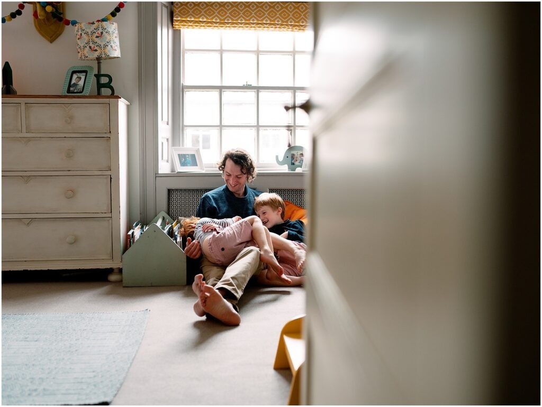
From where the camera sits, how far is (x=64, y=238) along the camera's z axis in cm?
303

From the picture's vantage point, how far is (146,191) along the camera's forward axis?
3.46 meters

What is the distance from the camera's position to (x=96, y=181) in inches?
120

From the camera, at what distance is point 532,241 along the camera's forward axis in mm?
249

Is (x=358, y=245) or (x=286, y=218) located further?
(x=286, y=218)

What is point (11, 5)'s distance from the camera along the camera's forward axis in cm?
330

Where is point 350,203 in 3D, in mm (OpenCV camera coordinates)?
(91, 0, 582)

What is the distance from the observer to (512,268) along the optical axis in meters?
0.26

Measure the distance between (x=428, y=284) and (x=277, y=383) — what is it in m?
1.36

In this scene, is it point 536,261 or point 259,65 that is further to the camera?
point 259,65

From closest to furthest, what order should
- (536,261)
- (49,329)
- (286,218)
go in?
(536,261)
(49,329)
(286,218)

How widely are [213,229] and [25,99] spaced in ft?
4.39

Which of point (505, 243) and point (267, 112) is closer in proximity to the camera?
point (505, 243)

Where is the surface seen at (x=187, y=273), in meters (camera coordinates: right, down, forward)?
(-0.50, 0.42, 3.03)

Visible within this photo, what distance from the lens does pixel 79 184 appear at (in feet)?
9.91

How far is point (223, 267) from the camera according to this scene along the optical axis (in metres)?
2.80

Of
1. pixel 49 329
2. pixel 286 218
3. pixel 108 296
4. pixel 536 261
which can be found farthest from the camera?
pixel 286 218

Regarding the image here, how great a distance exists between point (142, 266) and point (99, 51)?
1.35 m

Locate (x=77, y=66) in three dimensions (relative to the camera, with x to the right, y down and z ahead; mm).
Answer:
(-1252, -887, 3266)

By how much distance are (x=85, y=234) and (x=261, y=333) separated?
1481mm

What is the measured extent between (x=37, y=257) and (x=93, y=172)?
608mm

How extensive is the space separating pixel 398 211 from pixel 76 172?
2.90 meters

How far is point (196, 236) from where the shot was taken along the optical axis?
116 inches
